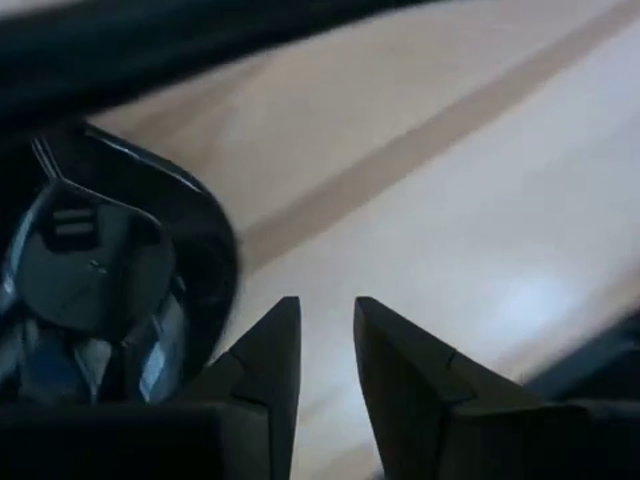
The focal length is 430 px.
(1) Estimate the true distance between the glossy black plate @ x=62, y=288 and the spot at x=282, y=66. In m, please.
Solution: 0.098 m
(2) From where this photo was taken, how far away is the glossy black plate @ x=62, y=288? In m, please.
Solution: 0.122 m
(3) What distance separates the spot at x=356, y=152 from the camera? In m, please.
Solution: 0.161 m
